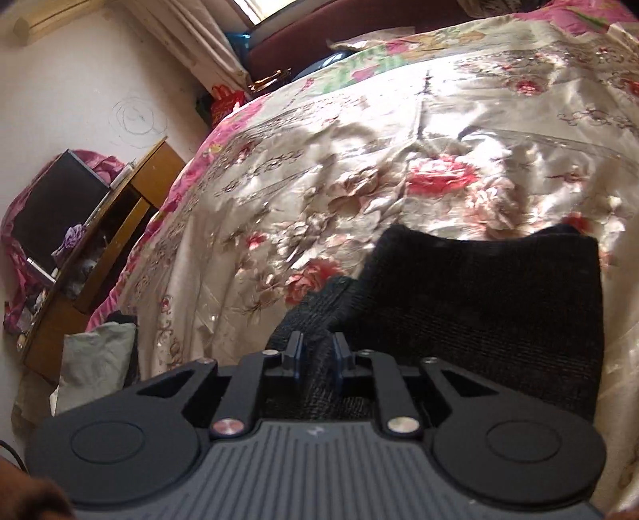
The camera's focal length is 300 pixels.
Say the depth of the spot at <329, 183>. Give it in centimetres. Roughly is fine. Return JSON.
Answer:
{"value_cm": 45}
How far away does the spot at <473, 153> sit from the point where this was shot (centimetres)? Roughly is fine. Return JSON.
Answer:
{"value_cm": 33}
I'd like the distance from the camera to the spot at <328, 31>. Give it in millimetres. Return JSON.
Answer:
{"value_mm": 1554}
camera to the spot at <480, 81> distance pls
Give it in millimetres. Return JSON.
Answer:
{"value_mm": 418}
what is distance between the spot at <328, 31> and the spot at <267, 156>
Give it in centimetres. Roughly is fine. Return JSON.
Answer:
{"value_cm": 166}
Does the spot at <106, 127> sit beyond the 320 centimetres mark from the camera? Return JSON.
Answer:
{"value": false}
